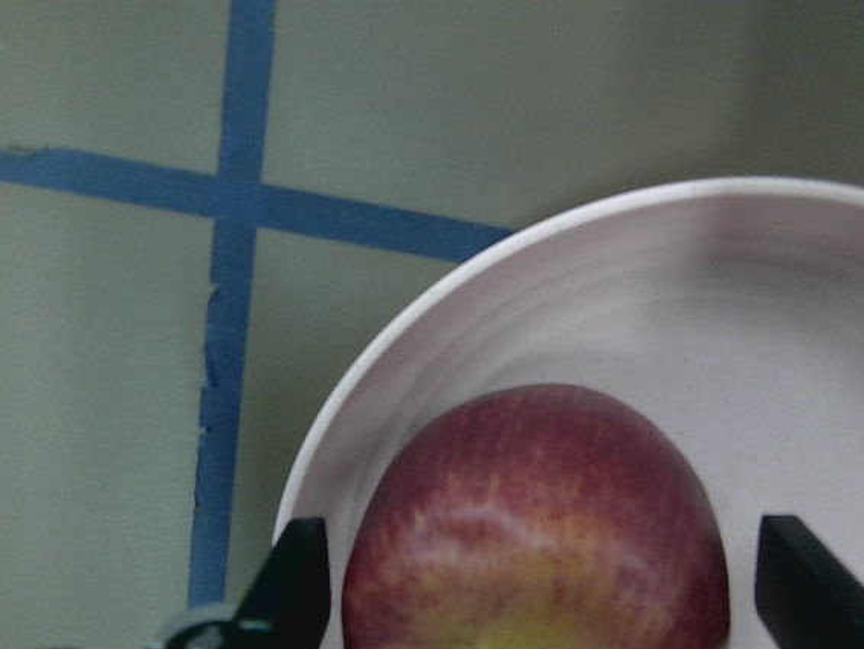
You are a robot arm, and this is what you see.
Best lateral move for the gripper to clear the plate near (776, 319): left.
Since the plate near (776, 319) won't move, the apple must go to the right in the image to meet it.
Along the camera's depth axis, the apple relative to the plate near (776, 319) is closer.
